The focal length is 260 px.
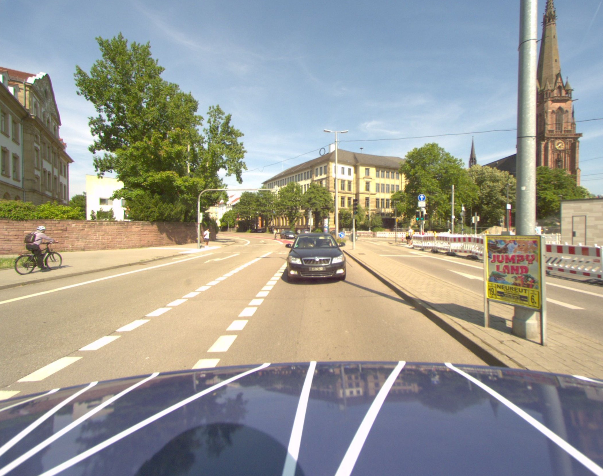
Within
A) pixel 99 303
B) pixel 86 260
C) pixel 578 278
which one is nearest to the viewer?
pixel 99 303

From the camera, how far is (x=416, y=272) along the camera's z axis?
9.45 m

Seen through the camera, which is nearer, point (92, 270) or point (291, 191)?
point (92, 270)

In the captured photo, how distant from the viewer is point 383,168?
243 feet

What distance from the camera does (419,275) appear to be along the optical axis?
26.5 feet

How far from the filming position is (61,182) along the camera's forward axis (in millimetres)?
49814

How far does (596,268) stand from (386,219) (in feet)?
218

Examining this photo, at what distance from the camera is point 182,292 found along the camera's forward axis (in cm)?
760

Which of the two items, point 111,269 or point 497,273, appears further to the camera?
point 111,269

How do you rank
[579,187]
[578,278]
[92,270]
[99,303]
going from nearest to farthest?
[99,303], [578,278], [92,270], [579,187]

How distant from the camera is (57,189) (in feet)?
147

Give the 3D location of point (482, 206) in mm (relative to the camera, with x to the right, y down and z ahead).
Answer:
(41100, -7115, 57055)

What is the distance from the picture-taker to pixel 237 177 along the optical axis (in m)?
28.8

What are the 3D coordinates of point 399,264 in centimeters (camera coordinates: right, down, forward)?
(448, 118, 1169)

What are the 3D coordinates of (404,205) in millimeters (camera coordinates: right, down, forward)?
(23318, -7410, 57719)

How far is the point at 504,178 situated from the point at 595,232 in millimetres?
53705

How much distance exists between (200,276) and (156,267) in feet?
14.2

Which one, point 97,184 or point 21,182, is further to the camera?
point 97,184

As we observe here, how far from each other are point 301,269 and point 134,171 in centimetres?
2467

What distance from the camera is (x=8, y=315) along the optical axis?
604cm

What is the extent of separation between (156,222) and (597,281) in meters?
28.0

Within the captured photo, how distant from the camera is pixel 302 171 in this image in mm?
79074

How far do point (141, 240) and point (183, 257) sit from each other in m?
8.36
